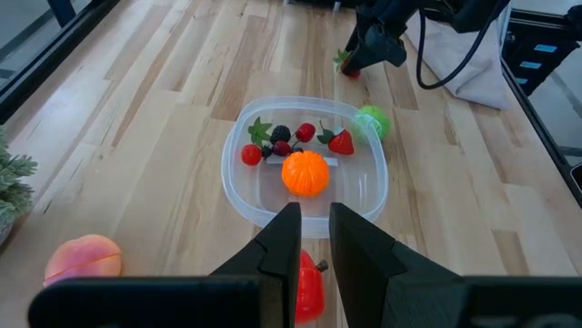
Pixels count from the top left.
If a scanner read the photo column by column starting from the left, which would it reach first: the small red tomato at <251, 155> or the green ball at <370, 117>? the small red tomato
Putting the small red tomato at <251, 155> into the spot the green ball at <370, 117> currently occupies means moving it which way in the image, right or left? right
